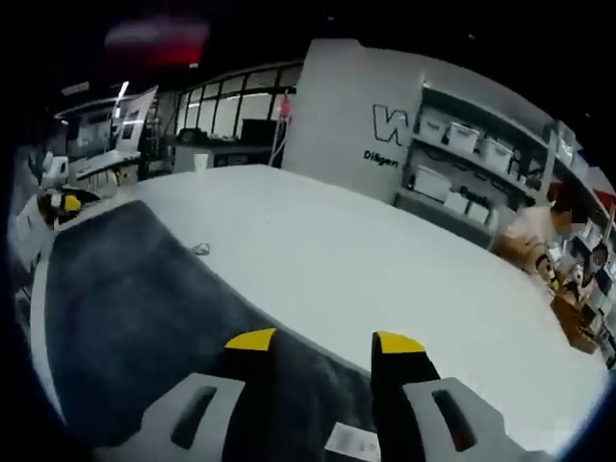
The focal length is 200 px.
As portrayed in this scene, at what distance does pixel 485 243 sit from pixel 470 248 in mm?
1831

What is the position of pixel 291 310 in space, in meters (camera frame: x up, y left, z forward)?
(-0.094, 0.035, 0.252)

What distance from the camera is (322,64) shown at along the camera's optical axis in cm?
210.0

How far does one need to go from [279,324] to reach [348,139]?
2655 mm

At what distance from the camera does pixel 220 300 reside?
23.2 cm

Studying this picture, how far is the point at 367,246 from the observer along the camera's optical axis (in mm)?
465

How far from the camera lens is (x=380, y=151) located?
230.8cm

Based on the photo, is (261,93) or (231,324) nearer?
(231,324)

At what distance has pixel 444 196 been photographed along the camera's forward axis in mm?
1805

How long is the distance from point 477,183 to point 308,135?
2.329 meters

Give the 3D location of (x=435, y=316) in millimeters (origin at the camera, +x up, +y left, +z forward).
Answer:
(-132, -199, 286)

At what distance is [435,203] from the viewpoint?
5.809 feet

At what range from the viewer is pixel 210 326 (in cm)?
19.4

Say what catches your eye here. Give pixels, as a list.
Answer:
- towel (135, 309)

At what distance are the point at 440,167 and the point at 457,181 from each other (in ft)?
0.883

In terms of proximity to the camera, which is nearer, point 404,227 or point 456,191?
point 404,227

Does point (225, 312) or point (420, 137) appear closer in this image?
point (225, 312)

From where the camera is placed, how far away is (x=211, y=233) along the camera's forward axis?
0.369 metres
